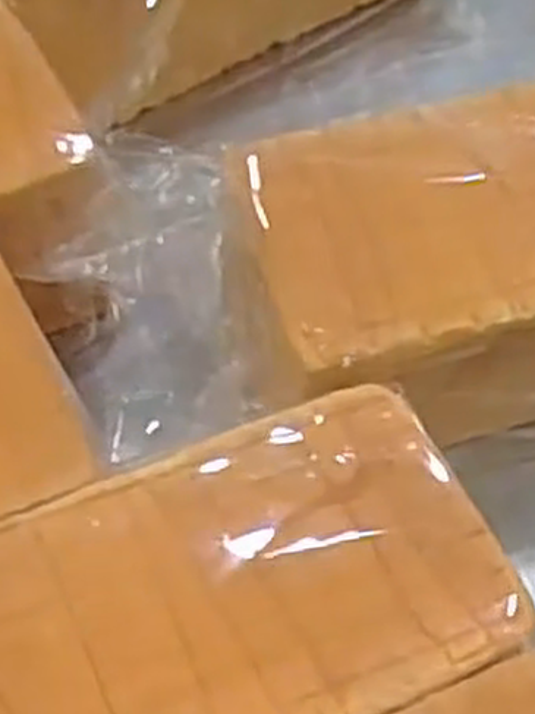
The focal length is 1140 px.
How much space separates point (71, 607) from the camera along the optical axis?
17.69 inches

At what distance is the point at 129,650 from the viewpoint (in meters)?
0.44

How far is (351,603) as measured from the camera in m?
0.45

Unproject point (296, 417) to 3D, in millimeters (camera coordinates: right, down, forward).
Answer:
(13, 27, 496)

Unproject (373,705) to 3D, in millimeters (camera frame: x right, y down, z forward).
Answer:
(40, 134, 423)

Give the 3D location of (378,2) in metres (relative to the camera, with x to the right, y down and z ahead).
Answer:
(0.080, -0.249, 0.845)

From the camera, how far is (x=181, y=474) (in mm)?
483

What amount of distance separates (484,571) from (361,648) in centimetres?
6.2

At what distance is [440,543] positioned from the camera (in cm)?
46.5

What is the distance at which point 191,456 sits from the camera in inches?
19.22

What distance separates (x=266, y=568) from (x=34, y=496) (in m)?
0.10

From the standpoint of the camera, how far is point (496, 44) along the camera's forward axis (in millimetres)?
831

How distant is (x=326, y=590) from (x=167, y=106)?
43.6 centimetres

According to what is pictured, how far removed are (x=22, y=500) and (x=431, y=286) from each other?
0.708ft

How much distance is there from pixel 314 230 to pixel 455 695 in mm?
233

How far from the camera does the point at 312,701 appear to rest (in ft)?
1.39

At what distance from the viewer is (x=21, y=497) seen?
0.47 meters

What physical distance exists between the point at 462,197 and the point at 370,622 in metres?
0.24
